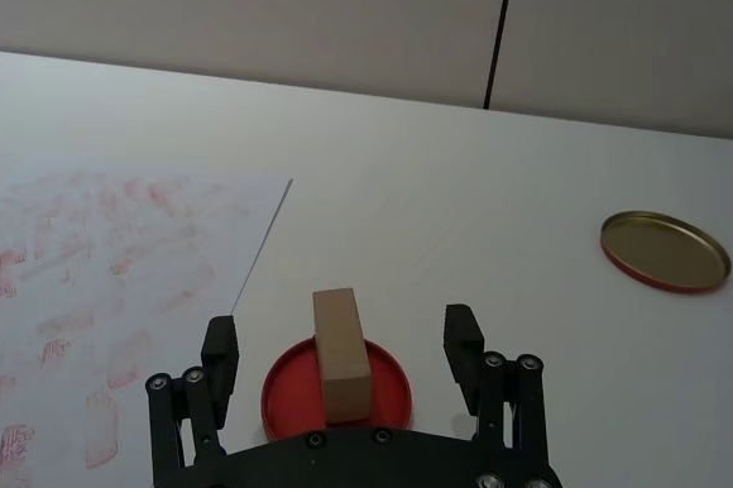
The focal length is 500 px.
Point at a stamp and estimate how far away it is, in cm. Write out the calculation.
Position in the image: (341, 359)
Opposite edges: (318, 358), (367, 352)
Apparent span = sqrt((367 - 318)^2 + (358 - 352)^2) = 49 px
Real span ≈ 1.9 cm
Distance = focal length * real span / apparent span = 500 * 1.9 / 49 = 19.4 cm
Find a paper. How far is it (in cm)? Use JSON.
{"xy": [65, 272], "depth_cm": 28.0}
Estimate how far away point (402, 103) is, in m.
0.463
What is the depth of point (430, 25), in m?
0.448
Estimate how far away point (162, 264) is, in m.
0.286
